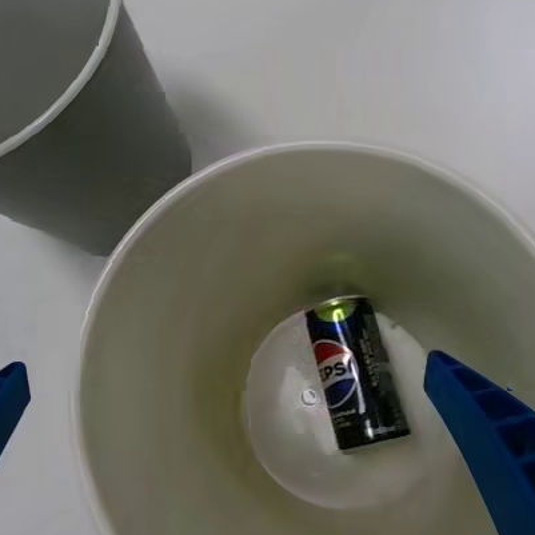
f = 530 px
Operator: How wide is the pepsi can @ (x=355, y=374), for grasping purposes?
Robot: Looks like 5.0 cm.
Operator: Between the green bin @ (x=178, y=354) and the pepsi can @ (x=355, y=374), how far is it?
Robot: 13.3 cm or so.
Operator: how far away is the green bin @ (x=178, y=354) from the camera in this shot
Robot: The camera is 31.7 cm from the green bin @ (x=178, y=354).
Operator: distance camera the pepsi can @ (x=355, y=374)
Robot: It's 36.7 cm away.
